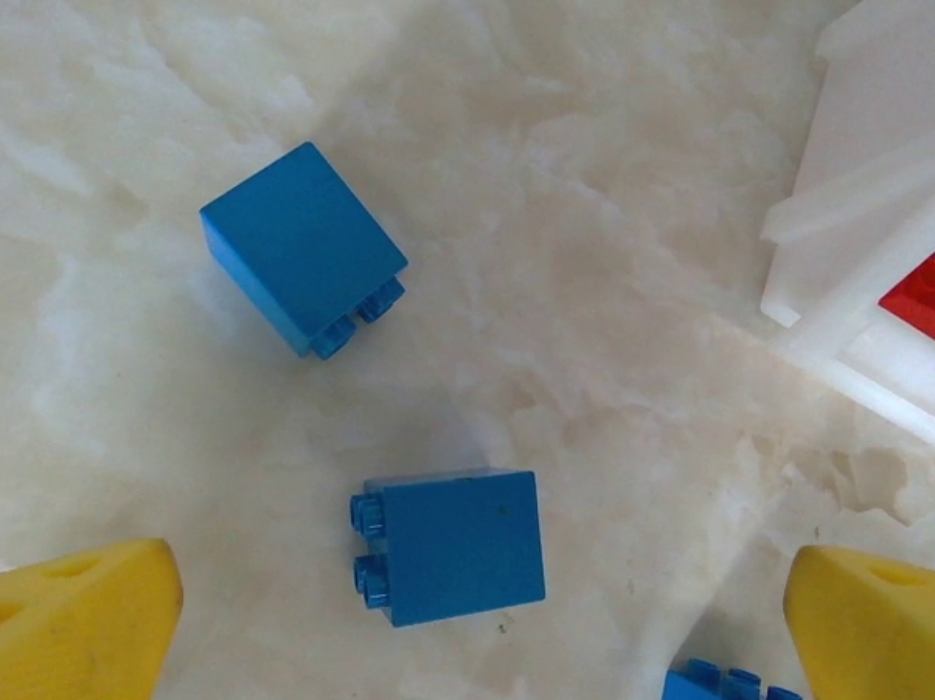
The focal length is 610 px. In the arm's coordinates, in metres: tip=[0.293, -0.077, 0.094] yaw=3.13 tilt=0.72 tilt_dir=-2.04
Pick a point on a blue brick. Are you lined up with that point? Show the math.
Blue brick: pixel (699, 691)
Going straight down, the gripper lands at: (400, 536)
Offset right in the picture ≈ 0.095 m
Offset up in the picture ≈ -0.049 m
Picture right, in the arm's axes = (cos(yaw), sin(yaw)) = (cos(3.13), sin(3.13)) = (-1.000, 0.012)
Picture up, in the arm's axes = (-sin(yaw), cos(yaw)) = (-0.012, -1.000)
Move = offset right * picture right + offset up * picture up = 0.095 * (-1.000, 0.012) + (-0.049) * (-0.012, -1.000) = (-0.094, 0.050) m
Target = tip + move = (0.293, -0.077) + (-0.094, 0.050) = (0.199, -0.027) m
Length of the move = sqrt((-0.094)^2 + 0.050^2) = 0.106 m
Lined up (within 0.02 m)? 0.106 >= 0.02, so no
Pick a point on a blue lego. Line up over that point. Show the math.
Blue lego: pixel (298, 244)
Going straight down, the gripper lands at: (400, 536)
Offset right in the picture ≈ -0.026 m
Offset up in the picture ≈ 0.067 m
Picture right, in the arm's axes = (cos(yaw), sin(yaw)) = (cos(3.13), sin(3.13)) = (-1.000, 0.012)
Picture up, in the arm's axes = (-sin(yaw), cos(yaw)) = (-0.012, -1.000)
Move = offset right * picture right + offset up * picture up = -0.026 * (-1.000, 0.012) + 0.067 * (-0.012, -1.000) = (0.025, -0.067) m
Target = tip + move = (0.293, -0.077) + (0.025, -0.067) = (0.318, -0.144) m
Length of the move = sqrt(0.025^2 + (-0.067)^2) = 0.072 m
Lined up before the move (within 0.02 m)? 0.072 >= 0.02, so no
